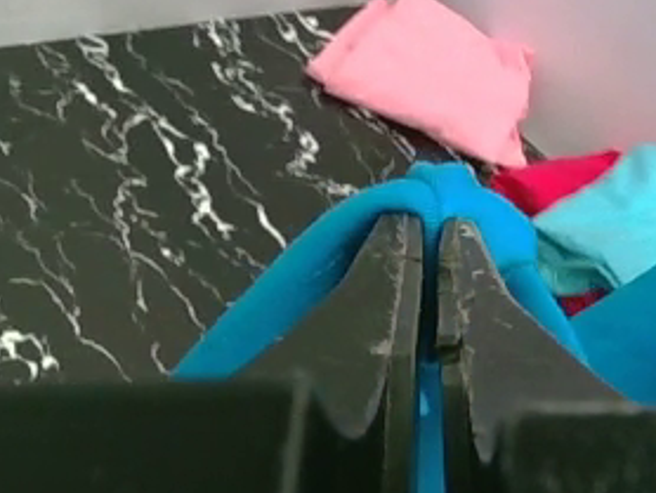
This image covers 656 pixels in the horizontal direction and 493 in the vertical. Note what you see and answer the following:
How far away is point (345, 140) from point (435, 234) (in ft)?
2.520

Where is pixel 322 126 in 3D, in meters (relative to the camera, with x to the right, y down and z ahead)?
(-0.005, -0.118, 0.902)

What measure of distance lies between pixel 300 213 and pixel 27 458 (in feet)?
2.526

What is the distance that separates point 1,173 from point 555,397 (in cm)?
72.3

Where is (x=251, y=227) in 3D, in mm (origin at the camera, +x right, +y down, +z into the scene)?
(-61, -17, 778)

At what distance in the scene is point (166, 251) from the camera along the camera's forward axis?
73.5 centimetres

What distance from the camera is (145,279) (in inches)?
27.97

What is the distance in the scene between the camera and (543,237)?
77.5cm

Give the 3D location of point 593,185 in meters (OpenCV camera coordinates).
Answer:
(0.246, -0.056, 0.833)

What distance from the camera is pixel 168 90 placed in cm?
87.7

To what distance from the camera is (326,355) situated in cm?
9.2

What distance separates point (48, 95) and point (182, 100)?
11.7 cm

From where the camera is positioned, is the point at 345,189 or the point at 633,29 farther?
the point at 633,29

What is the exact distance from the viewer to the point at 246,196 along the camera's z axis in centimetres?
80.1

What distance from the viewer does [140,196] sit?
0.768 m

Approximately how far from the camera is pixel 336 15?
1.062 m

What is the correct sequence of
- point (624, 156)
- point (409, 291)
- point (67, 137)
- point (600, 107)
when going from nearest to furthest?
point (409, 291)
point (67, 137)
point (624, 156)
point (600, 107)

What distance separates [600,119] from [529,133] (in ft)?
0.332

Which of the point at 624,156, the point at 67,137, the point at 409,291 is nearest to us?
the point at 409,291

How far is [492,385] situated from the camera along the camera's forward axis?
0.271ft

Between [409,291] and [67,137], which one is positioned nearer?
[409,291]

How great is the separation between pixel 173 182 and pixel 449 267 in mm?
688

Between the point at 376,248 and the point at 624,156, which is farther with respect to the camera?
the point at 624,156
